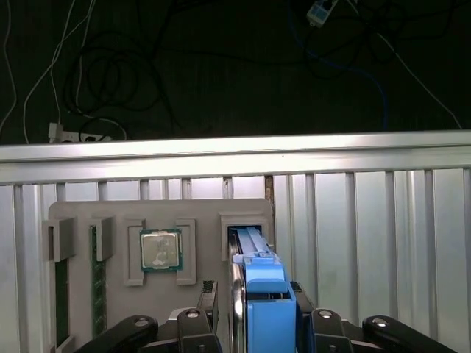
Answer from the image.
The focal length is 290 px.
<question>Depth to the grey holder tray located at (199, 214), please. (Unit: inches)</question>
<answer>It's roughly 10.6 inches from the lens.</answer>
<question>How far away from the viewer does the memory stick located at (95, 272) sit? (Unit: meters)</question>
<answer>Approximately 0.244 meters.</answer>
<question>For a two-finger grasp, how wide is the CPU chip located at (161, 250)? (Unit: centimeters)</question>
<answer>3.6 centimeters</answer>
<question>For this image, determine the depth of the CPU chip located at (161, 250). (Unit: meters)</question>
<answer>Estimated at 0.256 meters.</answer>
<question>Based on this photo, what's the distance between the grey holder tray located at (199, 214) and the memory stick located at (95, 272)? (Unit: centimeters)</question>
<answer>10.0 centimeters</answer>
